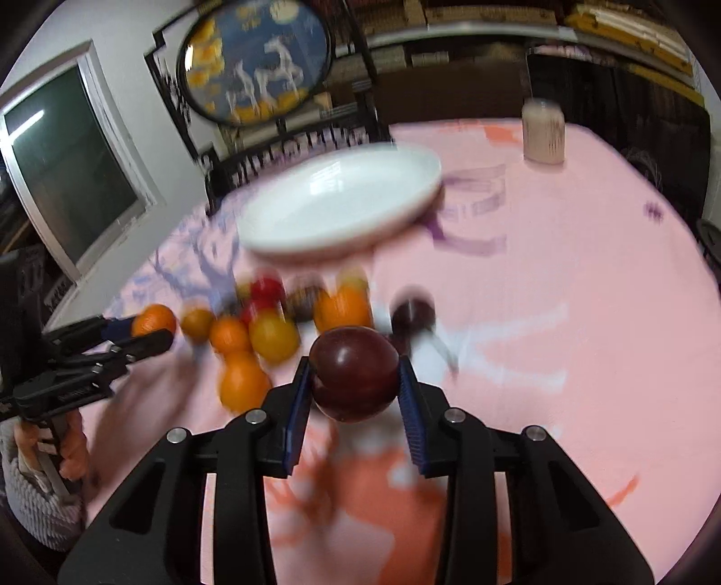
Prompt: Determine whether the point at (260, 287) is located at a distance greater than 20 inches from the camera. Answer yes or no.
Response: no

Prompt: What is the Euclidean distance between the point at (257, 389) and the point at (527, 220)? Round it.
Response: I'd say 11 inches.

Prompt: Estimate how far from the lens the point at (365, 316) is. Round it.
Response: Depth: 7 inches.

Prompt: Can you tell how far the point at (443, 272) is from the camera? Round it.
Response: About 9 inches.

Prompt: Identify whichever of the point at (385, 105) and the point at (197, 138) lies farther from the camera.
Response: The point at (197, 138), it's more distant.

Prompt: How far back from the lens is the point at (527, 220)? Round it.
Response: About 9 inches from the camera.

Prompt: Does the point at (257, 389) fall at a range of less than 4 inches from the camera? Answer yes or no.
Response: no

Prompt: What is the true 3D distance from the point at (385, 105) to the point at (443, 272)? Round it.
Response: Roughly 43 inches.

